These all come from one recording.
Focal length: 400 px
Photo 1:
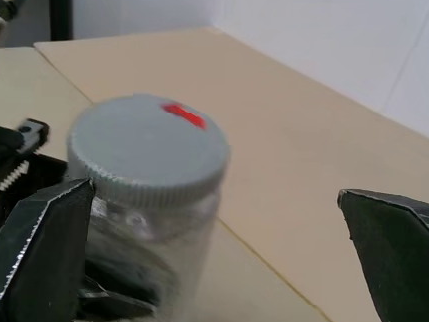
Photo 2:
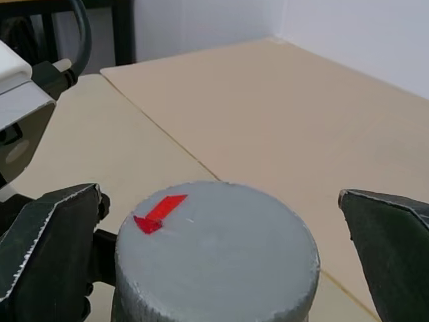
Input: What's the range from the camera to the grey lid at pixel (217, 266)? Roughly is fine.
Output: 82 mm
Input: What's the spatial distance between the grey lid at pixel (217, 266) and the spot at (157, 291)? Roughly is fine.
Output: 14 mm
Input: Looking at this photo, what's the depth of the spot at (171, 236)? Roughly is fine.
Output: 86 mm
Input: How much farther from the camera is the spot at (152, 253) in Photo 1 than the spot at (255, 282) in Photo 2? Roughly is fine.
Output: 46 mm
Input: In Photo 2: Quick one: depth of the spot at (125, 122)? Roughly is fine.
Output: 514 mm
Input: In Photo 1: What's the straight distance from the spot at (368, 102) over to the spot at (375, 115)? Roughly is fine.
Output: 29 mm
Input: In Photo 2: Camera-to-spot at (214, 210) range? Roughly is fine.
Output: 91 mm
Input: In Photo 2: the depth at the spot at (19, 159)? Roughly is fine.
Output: 135 mm
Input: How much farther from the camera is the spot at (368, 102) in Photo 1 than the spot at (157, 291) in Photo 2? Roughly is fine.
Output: 572 mm
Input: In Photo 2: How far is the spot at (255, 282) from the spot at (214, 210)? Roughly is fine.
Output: 19 mm
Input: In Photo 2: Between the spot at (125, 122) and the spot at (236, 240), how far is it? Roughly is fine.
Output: 448 mm
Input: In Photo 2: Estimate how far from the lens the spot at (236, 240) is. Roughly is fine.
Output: 88 mm
